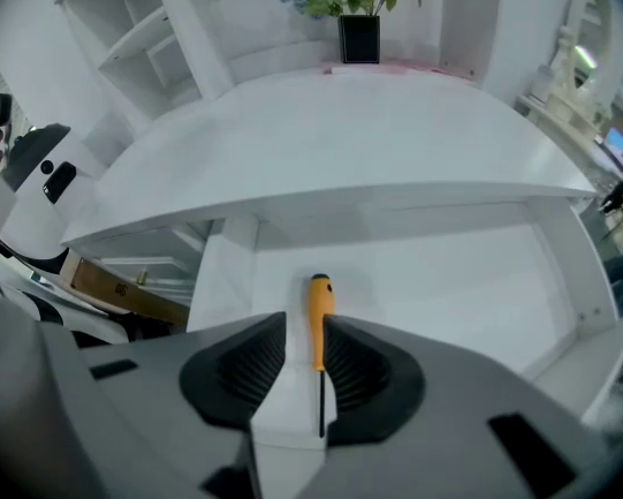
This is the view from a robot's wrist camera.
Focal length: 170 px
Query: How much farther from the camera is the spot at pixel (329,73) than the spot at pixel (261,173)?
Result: about 16.0cm
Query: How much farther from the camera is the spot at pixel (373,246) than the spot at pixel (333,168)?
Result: about 11.1cm
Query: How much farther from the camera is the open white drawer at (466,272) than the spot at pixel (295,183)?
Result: about 7.7cm
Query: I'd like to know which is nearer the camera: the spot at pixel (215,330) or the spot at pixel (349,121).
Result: the spot at pixel (215,330)
